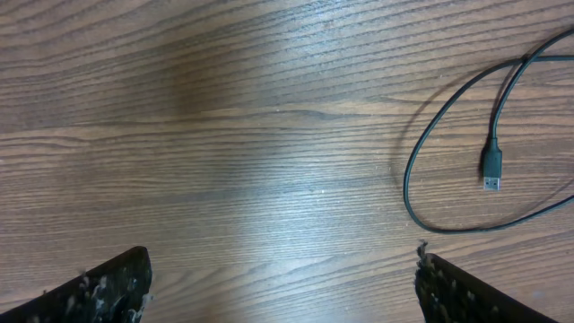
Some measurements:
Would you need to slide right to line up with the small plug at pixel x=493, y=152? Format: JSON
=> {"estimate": true}
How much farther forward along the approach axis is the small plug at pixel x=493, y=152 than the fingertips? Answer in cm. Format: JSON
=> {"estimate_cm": 16.7}
